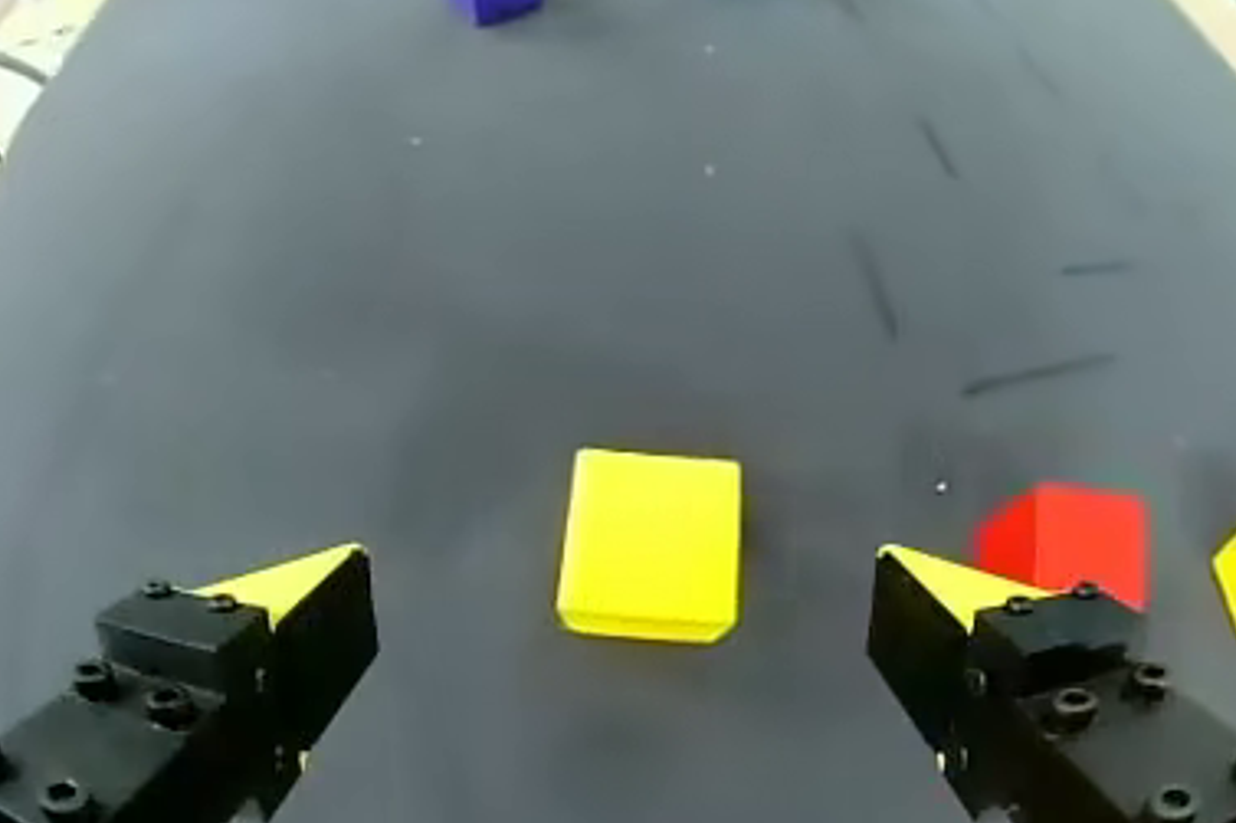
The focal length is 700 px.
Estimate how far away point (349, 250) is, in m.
0.183
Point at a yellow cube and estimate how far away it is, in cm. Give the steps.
Pixel: (650, 545)
Edge pixels: (565, 541), (738, 554)
Apparent size = √((738 − 565)² + (554 − 541)²) = 173 px
Actual size ≈ 3.0 cm
Depth = focal length × actual size ÷ apparent size = 700 × 3.0 ÷ 173 = 12.1 cm
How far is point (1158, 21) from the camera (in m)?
0.315
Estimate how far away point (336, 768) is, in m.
0.111
